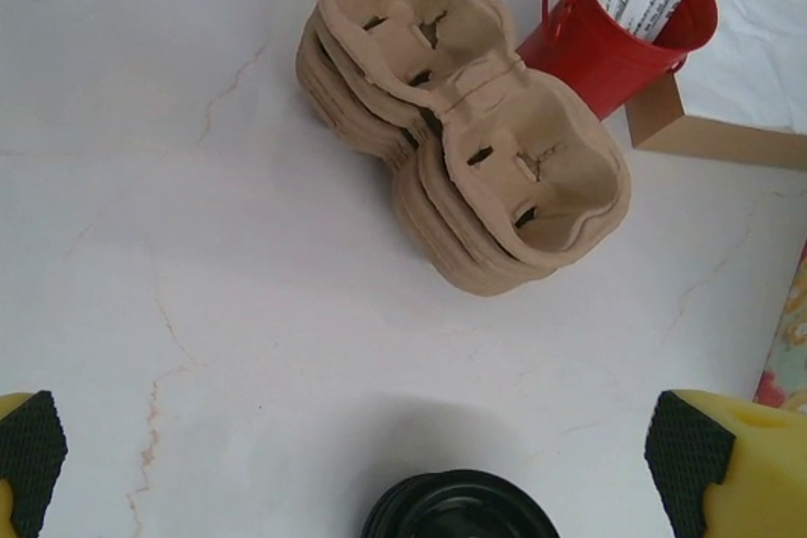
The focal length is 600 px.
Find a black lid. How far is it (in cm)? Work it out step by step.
Pixel: (459, 517)
Endpoints: (370, 516), (545, 516)
Size in the image = 545 - 370 = 175 px
Physical size ≈ 9.1 cm
Depth = focal length × physical size / size in the image = 600 × 9.1 / 175 = 31.2 cm
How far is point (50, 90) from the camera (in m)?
0.40
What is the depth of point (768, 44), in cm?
50.1
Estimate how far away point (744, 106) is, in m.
0.47
